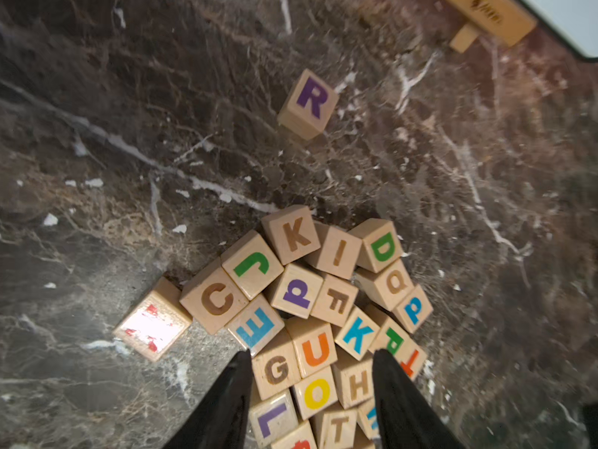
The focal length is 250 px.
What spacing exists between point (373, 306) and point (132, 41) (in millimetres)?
252

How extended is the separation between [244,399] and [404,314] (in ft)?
0.520

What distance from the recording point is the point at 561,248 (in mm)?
320

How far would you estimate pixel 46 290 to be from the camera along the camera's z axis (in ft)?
0.511

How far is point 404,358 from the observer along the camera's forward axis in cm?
20.9

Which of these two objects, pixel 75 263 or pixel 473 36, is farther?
pixel 473 36

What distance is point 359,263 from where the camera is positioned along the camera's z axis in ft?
0.689

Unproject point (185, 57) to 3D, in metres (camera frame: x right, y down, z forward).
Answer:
(-0.075, -0.105, 0.168)

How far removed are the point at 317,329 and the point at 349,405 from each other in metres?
0.066

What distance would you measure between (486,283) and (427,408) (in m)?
0.279

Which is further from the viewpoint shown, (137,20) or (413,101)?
(413,101)

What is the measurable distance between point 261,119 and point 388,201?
0.424 ft

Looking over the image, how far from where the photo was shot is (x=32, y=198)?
0.493 feet

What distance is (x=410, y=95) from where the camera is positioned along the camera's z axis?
8.93 inches

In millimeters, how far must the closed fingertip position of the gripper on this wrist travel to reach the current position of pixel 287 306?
77

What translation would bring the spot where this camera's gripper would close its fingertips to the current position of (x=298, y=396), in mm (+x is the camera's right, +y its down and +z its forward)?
(-4, 65, 85)

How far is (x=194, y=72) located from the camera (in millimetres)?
171

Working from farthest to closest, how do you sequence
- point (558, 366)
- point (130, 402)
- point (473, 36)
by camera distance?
point (558, 366), point (473, 36), point (130, 402)

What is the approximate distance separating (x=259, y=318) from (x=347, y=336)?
6.9cm

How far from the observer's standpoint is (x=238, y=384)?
8.1 centimetres

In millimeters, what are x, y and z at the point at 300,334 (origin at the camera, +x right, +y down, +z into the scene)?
(1, 72, 179)

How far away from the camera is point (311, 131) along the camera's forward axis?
17.7 centimetres

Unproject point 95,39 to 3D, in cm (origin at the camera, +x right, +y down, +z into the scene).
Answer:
(-12.2, -10.4, 15.3)

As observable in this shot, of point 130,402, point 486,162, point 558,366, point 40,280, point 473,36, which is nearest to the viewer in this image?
point 40,280

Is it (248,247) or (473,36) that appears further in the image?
(473,36)

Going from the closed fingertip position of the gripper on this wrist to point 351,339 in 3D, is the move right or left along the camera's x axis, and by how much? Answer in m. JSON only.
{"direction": "right", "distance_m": 0.036}

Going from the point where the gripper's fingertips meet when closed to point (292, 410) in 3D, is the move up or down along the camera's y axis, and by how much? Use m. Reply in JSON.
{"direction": "down", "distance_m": 0.074}
